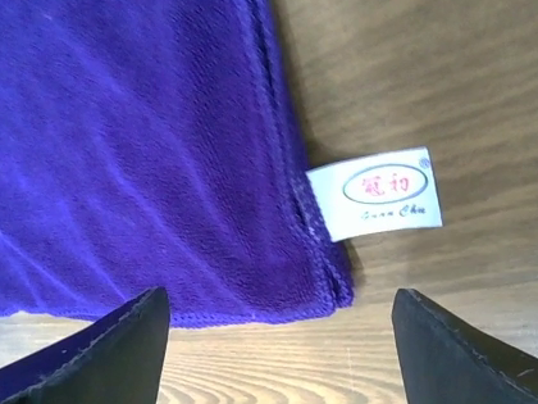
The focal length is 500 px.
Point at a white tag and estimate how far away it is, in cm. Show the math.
Pixel: (381, 193)
Endpoints: (318, 203), (434, 186)
Span in the image = √((434 − 318)² + (203 − 186)²) = 117 px
True span ≈ 4.0 cm
Depth = focal length × true span / span in the image = 500 × 4.0 / 117 = 17.1 cm
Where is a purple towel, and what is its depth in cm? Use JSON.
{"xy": [85, 139], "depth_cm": 21.4}
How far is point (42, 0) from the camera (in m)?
0.191
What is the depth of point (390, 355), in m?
0.191
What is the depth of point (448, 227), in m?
0.156
